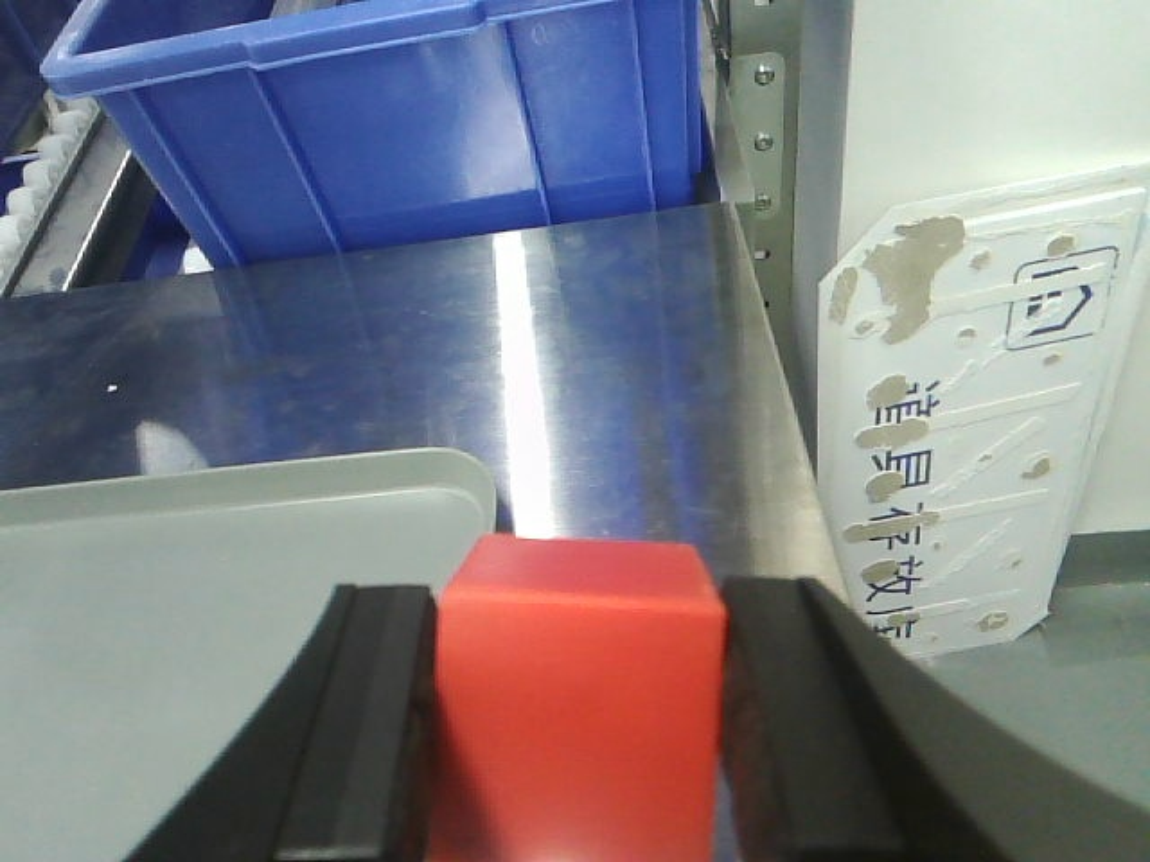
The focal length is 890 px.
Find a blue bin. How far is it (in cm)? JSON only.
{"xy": [365, 124], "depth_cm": 49.2}
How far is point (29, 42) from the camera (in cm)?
73.2
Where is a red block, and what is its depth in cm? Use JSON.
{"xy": [581, 647], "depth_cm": 10.1}
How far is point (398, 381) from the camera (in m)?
0.452
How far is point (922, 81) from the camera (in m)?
0.695
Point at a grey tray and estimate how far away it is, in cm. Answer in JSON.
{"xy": [162, 597], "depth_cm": 36.2}
